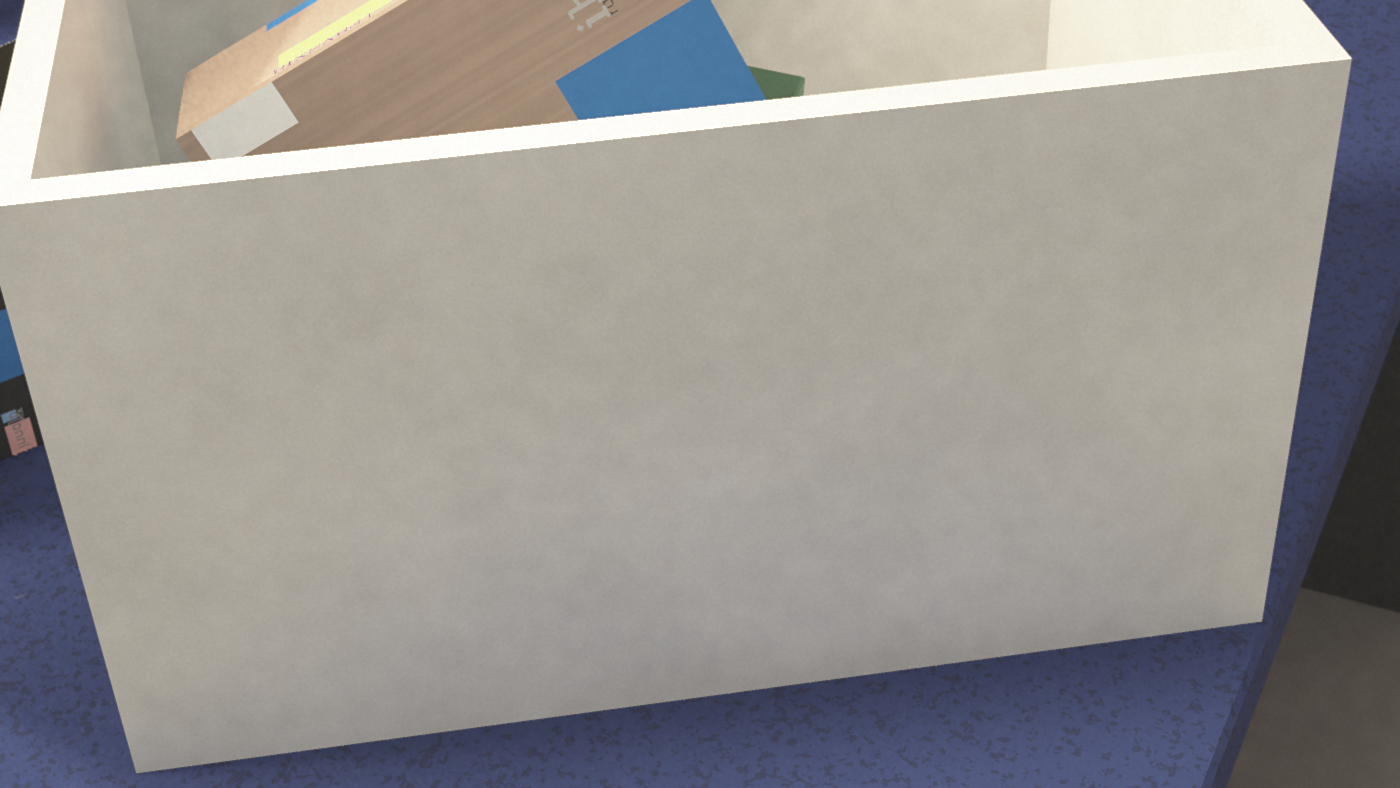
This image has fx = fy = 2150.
I want to know how far the point at 94,265 is from the camera.
Answer:
18.2 inches
Estimate depth: the point at 318,140.
Answer:
21.1 inches
Compared to the point at 1060,441, how much farther from the lens is the point at 7,25?
Answer:
14.4 inches
I'd like the distance from the camera to the point at 319,559.
Answer:
20.5 inches
Need depth of the point at 19,470 from the camera.
Answer:
25.8 inches
The point at 74,687 is how far from the camera?
Answer:
22.8 inches
Between the point at 94,265 and the point at 318,140, how far is it?
Answer:
3.5 inches
